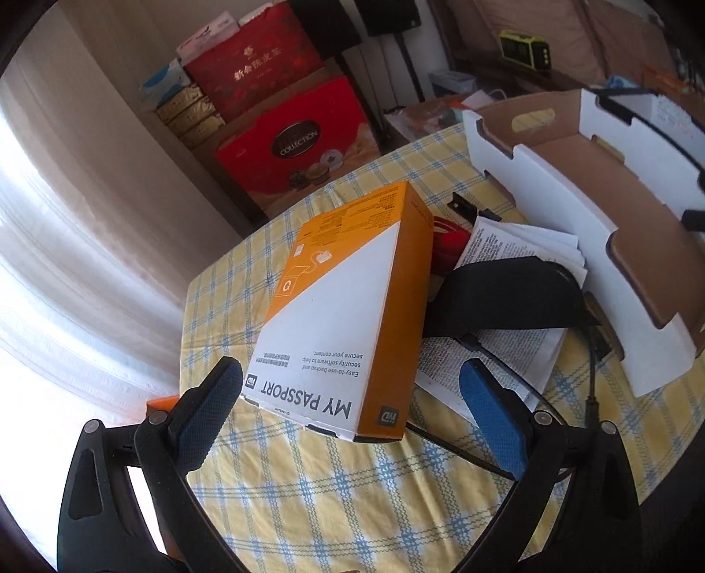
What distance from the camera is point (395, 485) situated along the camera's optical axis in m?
0.121

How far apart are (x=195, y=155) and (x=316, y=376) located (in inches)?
26.36

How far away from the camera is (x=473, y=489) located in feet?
0.340

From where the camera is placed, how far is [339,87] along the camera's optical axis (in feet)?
1.520

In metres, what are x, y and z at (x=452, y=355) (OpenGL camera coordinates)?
(0.056, -0.039, -0.139)

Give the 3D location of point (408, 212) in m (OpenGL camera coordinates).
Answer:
(0.033, 0.040, -0.146)

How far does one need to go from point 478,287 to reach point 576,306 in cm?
5.5

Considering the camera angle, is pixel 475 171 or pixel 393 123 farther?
pixel 393 123

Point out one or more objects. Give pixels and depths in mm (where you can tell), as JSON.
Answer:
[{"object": "black cable", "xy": [591, 375]}, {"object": "yellow checked table", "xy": [353, 507], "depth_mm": 121}, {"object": "black pouch", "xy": [507, 295], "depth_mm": 117}]

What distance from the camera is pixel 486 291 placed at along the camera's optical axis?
125 mm

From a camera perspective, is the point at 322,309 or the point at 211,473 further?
the point at 211,473

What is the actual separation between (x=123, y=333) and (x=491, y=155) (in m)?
0.514

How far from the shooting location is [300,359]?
0.433ft

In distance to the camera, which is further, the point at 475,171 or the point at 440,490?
the point at 475,171

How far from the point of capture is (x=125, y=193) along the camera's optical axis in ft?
0.906

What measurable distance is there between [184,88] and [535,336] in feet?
2.469

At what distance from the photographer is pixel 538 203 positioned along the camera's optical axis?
148 millimetres

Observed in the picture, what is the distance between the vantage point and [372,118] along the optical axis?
77.8 cm
